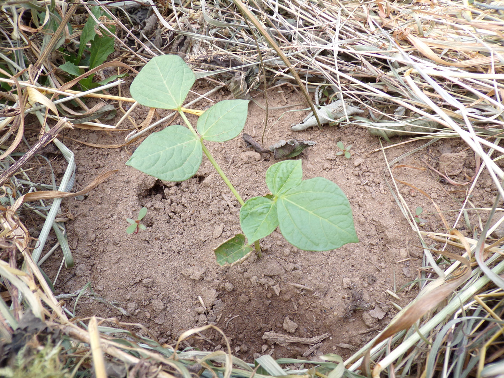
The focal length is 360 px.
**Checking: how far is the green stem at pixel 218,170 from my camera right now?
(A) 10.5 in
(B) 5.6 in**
A

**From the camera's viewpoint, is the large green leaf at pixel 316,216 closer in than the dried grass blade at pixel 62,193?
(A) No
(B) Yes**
B

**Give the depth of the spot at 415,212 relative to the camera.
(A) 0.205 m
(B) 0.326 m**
B

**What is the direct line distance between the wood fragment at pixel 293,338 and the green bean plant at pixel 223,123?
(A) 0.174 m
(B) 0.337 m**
A

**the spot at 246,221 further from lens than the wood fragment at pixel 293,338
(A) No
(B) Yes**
A

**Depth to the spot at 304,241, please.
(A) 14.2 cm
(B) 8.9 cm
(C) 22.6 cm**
C

